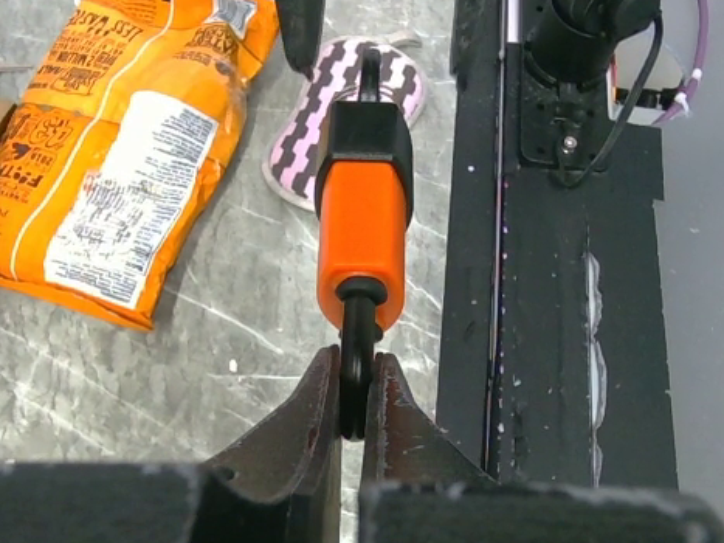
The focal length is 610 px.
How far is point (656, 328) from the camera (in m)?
0.421
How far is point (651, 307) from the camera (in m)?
0.426
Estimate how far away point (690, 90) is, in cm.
49.0
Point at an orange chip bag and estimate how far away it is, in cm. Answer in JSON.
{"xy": [110, 151], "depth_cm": 40.3}
